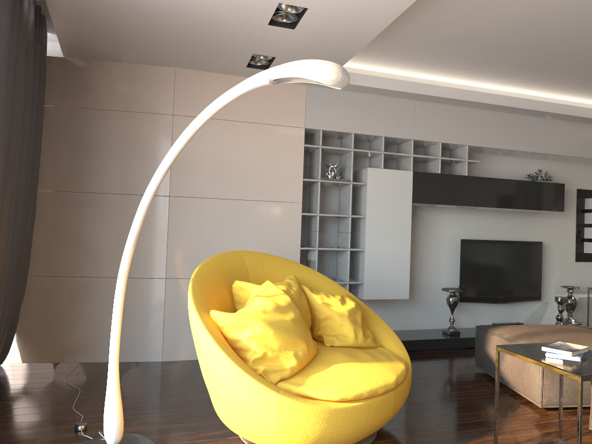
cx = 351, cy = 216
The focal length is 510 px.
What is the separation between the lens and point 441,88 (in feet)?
16.4

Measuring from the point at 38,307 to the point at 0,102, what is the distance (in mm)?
2160

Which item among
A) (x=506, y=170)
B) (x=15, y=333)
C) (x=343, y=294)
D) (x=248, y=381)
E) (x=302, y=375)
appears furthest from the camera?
(x=506, y=170)

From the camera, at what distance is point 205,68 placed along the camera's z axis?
14.3ft

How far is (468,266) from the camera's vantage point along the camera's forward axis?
5.61 m

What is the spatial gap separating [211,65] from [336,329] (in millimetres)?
2514

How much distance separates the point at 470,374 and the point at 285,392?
7.79ft

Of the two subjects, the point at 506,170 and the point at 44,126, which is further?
the point at 506,170

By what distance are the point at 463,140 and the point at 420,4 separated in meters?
2.13

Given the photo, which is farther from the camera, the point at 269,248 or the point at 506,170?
the point at 506,170

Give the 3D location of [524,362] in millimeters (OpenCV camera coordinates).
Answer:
(1203, 1013, 3546)

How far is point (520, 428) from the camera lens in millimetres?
3070

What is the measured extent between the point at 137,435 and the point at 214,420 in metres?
0.50

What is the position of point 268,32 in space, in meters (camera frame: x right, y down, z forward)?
(-0.57, -1.27, 3.51)

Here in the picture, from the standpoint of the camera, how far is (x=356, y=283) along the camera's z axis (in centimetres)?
488

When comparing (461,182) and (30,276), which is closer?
(30,276)

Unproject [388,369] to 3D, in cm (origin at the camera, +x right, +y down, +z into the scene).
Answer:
(20, 85, 282)

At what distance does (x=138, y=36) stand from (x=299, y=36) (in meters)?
1.18

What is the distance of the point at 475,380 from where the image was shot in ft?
13.3

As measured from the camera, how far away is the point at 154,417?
3.03m

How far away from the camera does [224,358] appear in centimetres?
228

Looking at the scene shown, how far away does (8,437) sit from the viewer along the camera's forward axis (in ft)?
8.79

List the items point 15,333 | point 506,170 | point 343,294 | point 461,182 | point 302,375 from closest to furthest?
point 302,375, point 343,294, point 15,333, point 461,182, point 506,170
